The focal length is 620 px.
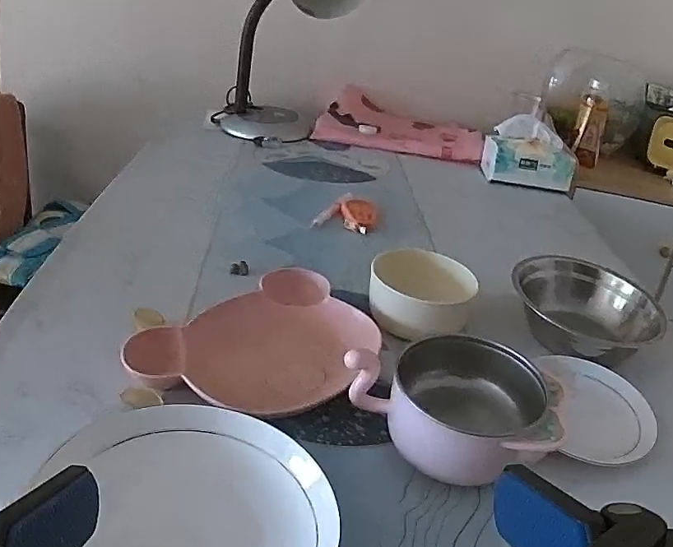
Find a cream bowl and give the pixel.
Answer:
(424, 289)

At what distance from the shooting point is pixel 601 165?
4.106 ft

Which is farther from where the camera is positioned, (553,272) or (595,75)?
(595,75)

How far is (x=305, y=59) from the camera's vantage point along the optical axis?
1346 millimetres

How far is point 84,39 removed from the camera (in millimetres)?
1286

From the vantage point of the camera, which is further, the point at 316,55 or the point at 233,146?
the point at 316,55

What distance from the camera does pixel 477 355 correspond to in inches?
20.39

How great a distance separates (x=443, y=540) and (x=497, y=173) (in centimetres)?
81.3

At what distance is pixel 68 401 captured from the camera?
19.04 inches

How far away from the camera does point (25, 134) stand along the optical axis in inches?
51.92

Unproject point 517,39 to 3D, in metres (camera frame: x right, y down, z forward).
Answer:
(0.426, -0.551, 1.328)

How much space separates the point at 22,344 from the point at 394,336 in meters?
0.375

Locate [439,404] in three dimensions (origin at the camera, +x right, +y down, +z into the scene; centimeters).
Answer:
(8.7, 10.8, 50.2)

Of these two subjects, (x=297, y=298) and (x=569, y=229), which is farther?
(x=569, y=229)

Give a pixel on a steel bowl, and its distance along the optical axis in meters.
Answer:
(588, 302), 0.710 meters

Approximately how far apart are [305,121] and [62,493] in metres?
1.182

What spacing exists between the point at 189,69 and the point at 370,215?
28.24 inches

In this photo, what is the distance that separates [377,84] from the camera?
137.7cm

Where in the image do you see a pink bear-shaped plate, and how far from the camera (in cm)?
(271, 351), 57.5 cm

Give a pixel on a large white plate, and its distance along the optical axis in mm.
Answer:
(197, 507), 400 mm

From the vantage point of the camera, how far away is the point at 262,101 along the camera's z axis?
1.386m

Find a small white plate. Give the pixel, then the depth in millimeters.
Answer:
(609, 409), 573 millimeters
